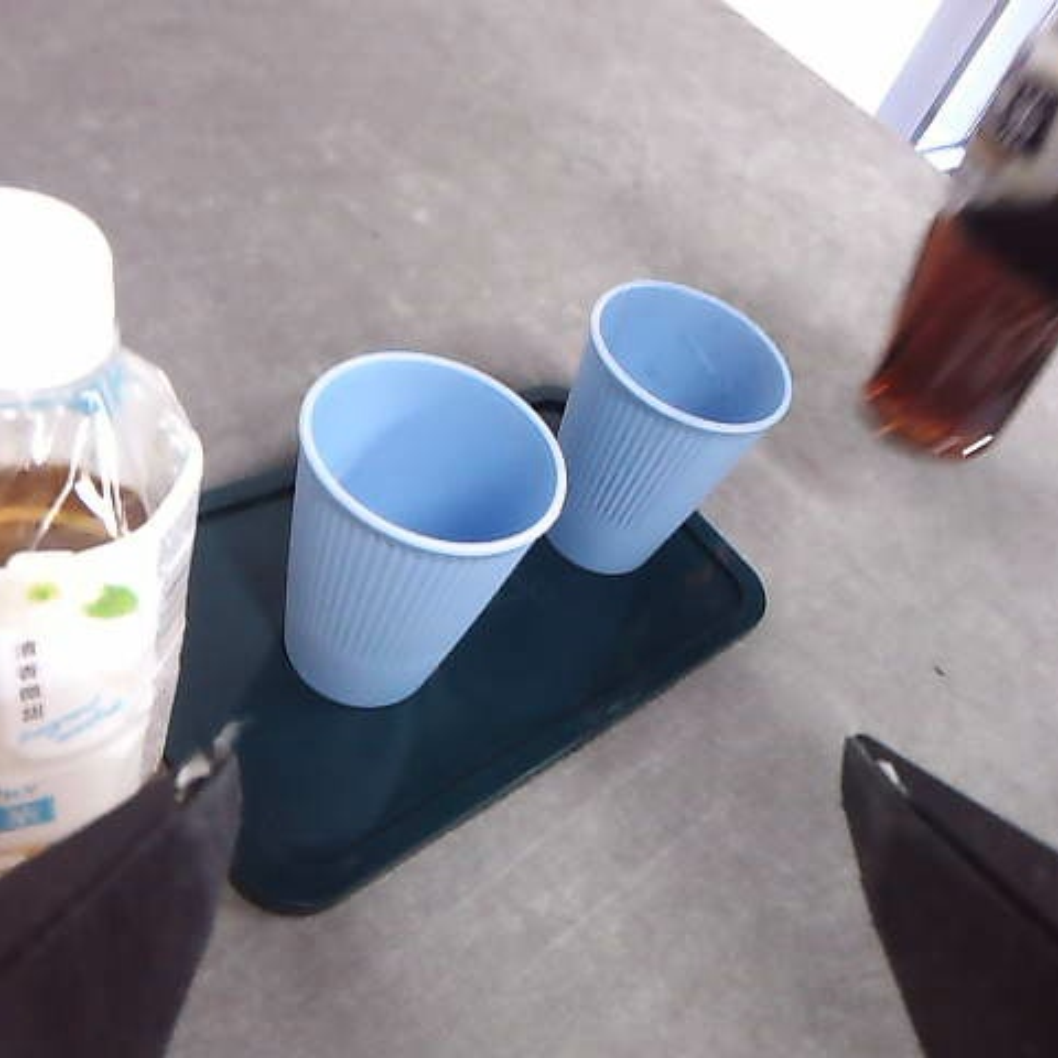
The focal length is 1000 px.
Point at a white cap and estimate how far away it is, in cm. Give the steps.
Pixel: (5, 265)
Endpoints: (6, 188), (6, 389)
Size in the image = 389 - 188 = 201 px
Real size ≈ 3.2 cm
Depth = focal length * real size / size in the image = 1000 * 3.2 / 201 = 15.9 cm
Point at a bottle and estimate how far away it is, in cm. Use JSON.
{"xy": [14, 463], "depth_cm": 16.8}
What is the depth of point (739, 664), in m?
0.441
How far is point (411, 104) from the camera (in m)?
0.659
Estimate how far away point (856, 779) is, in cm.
11.5
